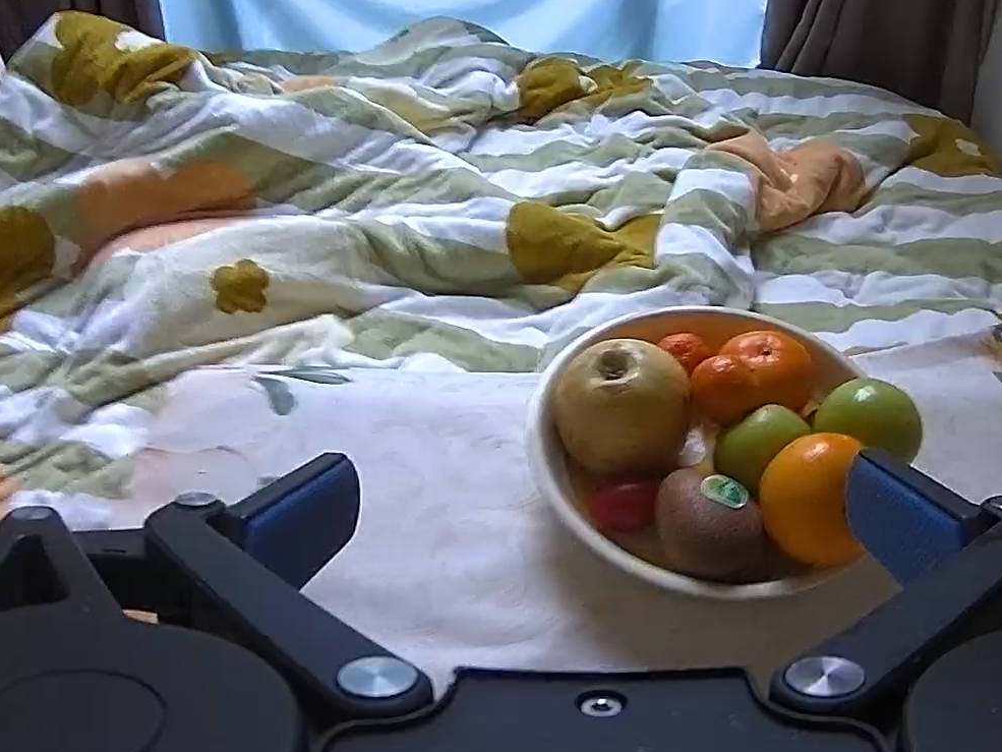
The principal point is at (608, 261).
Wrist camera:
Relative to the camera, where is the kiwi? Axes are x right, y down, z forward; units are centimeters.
(4.7, 10.2, 31.5)
